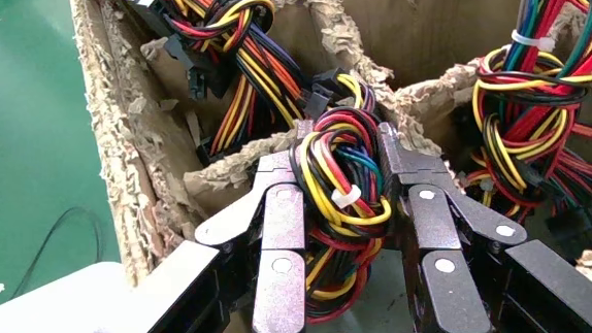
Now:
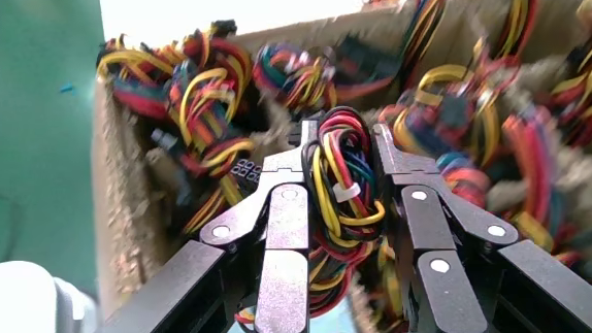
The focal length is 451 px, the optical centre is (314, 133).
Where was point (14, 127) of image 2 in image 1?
[78, 143]
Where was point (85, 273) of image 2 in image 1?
hidden
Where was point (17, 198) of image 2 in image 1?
[94, 209]
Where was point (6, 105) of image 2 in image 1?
[66, 124]
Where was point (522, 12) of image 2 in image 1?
out of view
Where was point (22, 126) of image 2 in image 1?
[84, 140]
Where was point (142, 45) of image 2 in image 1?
out of view
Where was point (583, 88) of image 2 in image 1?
out of view
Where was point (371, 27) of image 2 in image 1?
out of view
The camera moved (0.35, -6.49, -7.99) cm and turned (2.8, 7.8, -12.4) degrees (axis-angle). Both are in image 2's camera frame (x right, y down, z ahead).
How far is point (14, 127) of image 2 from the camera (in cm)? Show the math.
Same point in image 1: (78, 143)
Lens distortion: small
Without the rotation = (78, 143) rotated by (-2.8, -7.8, 12.4) degrees = (-5, 104)
Disparity in y = 104 - 127 = -23 px
Pixels from centre = 104 - 133 = -29 px
Depth = (focal length · move down - pixels from centre · move ahead) / disparity = (451 · (-6.49) - (-29) · (-7.99)) / (-23) = (-2926.99 - 231.71) / (-23) = -3158.7 / (-23) = 137.3 cm
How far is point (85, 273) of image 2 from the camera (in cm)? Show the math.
Same point in image 1: hidden, so can't triangulate
Depth ≈ 115.4 cm
